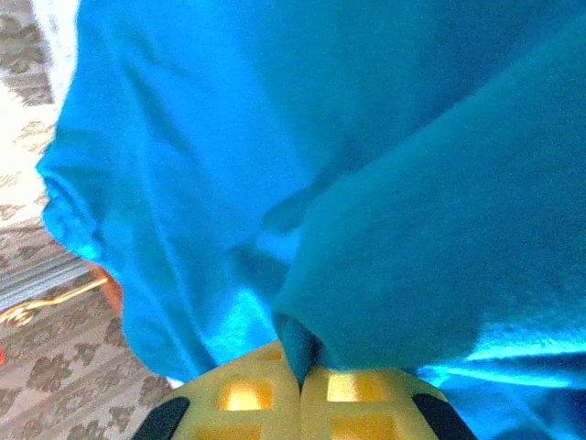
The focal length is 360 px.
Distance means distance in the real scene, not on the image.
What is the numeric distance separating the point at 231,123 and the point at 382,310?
0.118 metres

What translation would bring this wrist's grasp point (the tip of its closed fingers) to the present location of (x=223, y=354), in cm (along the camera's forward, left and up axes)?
(9.0, 3.8, -3.3)

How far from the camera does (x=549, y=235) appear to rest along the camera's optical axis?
0.069 metres

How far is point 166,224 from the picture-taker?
19.9 cm

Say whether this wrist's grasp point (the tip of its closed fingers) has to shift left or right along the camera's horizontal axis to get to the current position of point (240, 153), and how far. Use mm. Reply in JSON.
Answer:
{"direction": "left", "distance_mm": 27}

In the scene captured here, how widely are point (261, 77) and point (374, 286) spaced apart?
9.5cm

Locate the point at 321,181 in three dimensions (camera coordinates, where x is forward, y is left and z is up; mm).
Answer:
(132, -10, 14)

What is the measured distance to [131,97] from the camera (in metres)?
0.204

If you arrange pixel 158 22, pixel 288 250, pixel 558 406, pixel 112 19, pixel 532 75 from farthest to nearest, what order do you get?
pixel 112 19, pixel 158 22, pixel 288 250, pixel 558 406, pixel 532 75

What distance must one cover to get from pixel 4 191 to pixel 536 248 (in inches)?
25.85

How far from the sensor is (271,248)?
0.533 ft

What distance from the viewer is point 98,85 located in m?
0.254

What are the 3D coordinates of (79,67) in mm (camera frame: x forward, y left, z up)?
(256, 157, 110)

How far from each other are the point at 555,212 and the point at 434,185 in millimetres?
23

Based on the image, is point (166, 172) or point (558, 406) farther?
point (166, 172)

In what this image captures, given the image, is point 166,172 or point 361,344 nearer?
point 361,344

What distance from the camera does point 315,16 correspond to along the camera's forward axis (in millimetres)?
111

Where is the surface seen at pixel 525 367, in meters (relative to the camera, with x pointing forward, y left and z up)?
(0.086, -0.056, -0.036)

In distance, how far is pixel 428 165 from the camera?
8.2 centimetres

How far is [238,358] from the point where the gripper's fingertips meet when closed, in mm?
21

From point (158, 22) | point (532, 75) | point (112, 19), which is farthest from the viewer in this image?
point (112, 19)

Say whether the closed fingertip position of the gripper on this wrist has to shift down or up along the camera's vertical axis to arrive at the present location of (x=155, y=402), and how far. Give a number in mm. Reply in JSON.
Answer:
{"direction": "down", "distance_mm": 324}

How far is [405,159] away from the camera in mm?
88

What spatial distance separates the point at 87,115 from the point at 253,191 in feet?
0.643

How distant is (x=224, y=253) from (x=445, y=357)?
5.27 inches

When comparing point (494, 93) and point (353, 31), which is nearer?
point (494, 93)

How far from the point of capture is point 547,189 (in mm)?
69
